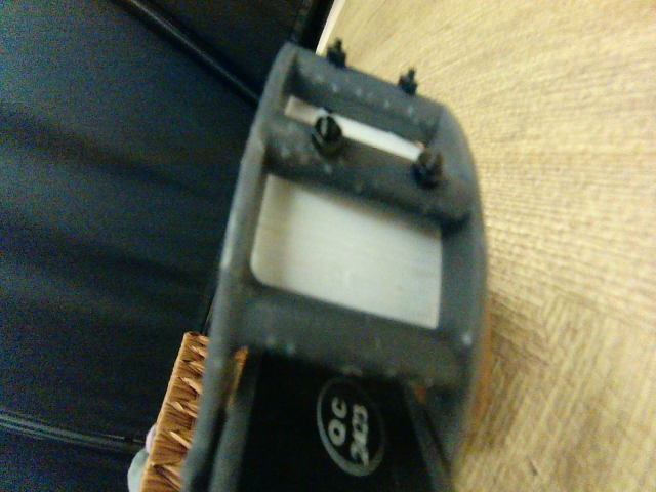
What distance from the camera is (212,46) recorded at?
0.533 meters

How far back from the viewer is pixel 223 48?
535mm

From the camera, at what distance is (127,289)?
1.772 feet

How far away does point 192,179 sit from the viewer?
55.3 cm

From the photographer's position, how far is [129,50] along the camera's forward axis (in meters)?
0.504

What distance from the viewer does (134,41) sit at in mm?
505

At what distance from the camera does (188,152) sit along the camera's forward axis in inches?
21.54

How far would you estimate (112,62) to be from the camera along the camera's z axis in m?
0.499

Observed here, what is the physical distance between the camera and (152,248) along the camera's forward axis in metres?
0.545

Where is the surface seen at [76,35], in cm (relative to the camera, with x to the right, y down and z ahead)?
(-37.5, -30.8, 48.3)
